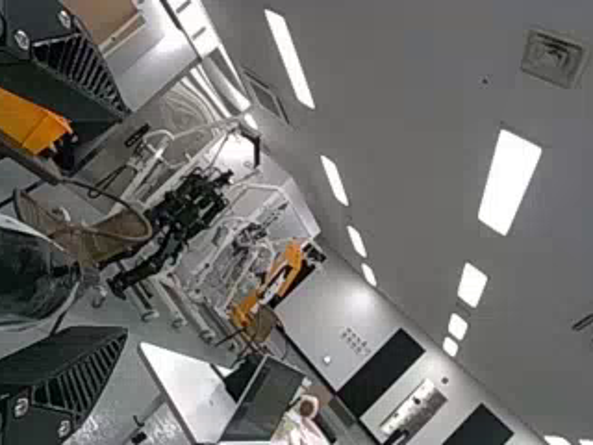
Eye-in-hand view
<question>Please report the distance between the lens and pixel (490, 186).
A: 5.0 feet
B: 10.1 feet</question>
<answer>B: 10.1 feet</answer>
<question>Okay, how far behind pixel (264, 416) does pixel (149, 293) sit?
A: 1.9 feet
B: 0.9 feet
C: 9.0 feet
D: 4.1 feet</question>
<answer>C: 9.0 feet</answer>
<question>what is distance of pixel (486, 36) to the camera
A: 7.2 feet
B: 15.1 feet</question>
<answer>A: 7.2 feet</answer>
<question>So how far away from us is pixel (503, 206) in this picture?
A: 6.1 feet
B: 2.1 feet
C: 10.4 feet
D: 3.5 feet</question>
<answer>C: 10.4 feet</answer>
